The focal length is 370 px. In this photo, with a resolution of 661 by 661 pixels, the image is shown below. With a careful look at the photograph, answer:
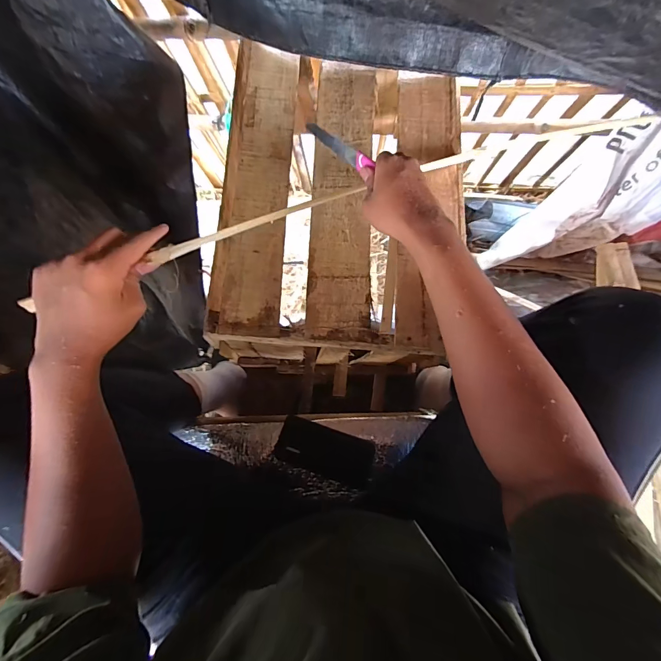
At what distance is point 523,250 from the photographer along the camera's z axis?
1019 millimetres

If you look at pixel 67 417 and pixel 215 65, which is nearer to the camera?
pixel 67 417

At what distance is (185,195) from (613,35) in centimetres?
78.3

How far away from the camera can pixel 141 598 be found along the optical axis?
0.36m

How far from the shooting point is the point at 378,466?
0.61 m

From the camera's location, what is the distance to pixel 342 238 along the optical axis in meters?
0.51

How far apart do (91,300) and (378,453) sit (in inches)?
18.65

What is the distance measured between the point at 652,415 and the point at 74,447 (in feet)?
1.65

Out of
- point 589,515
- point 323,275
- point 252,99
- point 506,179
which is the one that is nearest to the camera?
point 589,515

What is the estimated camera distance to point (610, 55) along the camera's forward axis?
1.154ft

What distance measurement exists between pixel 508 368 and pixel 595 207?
796 millimetres

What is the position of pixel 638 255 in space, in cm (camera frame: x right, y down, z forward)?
(101.4, -24.6, 120.5)

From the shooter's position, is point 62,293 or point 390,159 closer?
point 62,293

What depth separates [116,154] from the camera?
0.77 meters

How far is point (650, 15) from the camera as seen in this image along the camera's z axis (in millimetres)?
300

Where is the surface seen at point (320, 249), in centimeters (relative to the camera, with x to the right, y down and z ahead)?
(-1.3, -11.1, 50.2)

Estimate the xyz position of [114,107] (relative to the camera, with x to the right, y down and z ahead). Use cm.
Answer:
(-40.6, -41.8, 68.8)

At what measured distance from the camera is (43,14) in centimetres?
57.0

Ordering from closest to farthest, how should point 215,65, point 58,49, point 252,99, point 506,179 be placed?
1. point 252,99
2. point 58,49
3. point 215,65
4. point 506,179

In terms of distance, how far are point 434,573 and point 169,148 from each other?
859mm

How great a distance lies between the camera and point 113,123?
717 mm

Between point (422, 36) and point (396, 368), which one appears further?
point (396, 368)

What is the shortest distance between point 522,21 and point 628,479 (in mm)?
446
